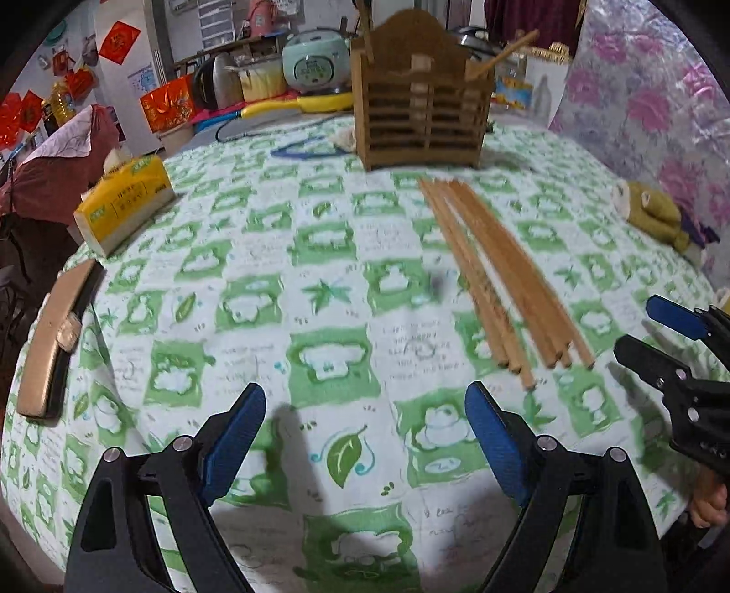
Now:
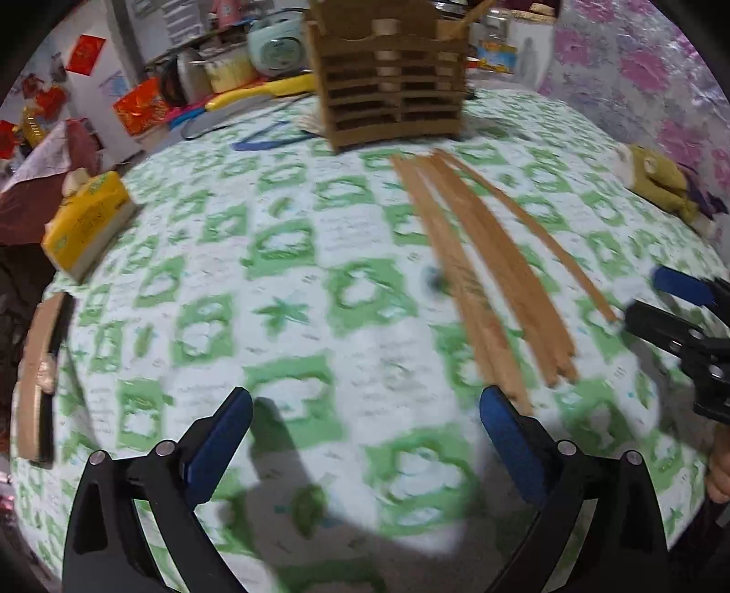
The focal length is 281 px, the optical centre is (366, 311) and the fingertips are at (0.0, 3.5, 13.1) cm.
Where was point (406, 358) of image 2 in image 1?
[432, 335]
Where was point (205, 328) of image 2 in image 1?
[253, 300]
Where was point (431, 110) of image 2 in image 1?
[454, 140]
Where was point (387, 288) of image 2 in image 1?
[415, 281]
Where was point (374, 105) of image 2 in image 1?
[406, 132]
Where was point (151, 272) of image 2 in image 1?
[193, 251]
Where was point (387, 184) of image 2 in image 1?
[415, 201]
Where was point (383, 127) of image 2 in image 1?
[411, 152]
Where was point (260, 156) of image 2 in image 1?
[299, 165]
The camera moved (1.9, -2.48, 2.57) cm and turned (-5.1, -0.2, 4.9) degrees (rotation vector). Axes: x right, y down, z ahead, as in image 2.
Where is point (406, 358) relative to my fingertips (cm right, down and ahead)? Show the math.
In image 1: (432, 335)
Lens distortion: small
With the camera's turn undone = (432, 335) rotated by (5.1, 0.2, -4.9) degrees = (434, 304)
Shift in y = 304 − 358 = -54 px
Pixels from centre = 304 − 311 = -7 px
Depth = (focal length × move down − pixels from centre × move ahead) / shift = (281 × (-2.48) − (-7) × 2.57) / (-54) = (-696.88 − (-17.99)) / (-54) = -678.89 / (-54) = 12.6 cm
Right of the camera = (x − centre x) × depth / focal length = (406 − 366) × 12.6 / 281 = 1.8 cm
Down from the camera = (y − centre y) × depth / focal length = (358 − 311) × 12.6 / 281 = 2.1 cm
From the fingertips = (right, down, depth) − fingertips = (1.8, 2.1, 12.6) − (0.0, 3.5, 13.1) = (1.8, -1.4, -0.5) cm
Between the fingers? maybe
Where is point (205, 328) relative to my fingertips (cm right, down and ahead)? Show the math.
In image 1: (253, 300)
Lens distortion: too large to triangulate
Depth by eye ≈ 13.9 cm
Right of the camera ≈ -9.1 cm
Down from the camera ≈ 1.0 cm
From the fingertips = (right, down, depth) − fingertips = (-9.1, 1.0, 13.9) − (0.0, 3.5, 13.1) = (-9.1, -2.5, 0.8) cm
Between the fingers? no
